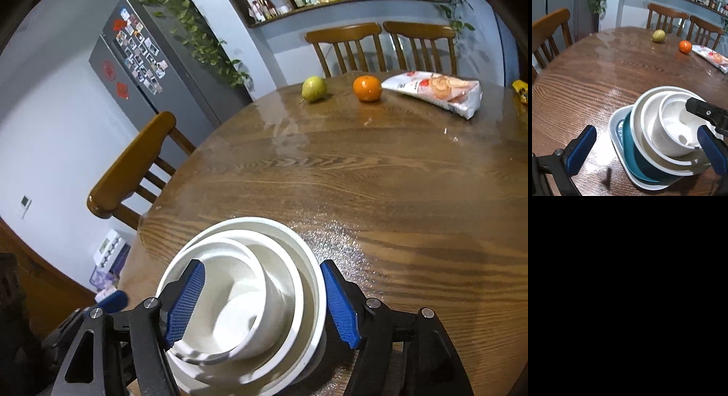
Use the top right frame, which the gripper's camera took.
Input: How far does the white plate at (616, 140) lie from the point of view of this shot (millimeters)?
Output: approx. 178 millimeters
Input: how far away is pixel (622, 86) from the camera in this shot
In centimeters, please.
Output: approx. 28.3 centimeters
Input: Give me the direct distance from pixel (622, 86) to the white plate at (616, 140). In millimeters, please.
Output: approx. 140 millimeters
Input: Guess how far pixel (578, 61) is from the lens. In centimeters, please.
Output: approx. 33.5 centimeters
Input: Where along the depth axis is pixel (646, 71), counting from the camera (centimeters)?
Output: approx. 33.2 centimeters
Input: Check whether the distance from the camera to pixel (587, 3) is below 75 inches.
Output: yes
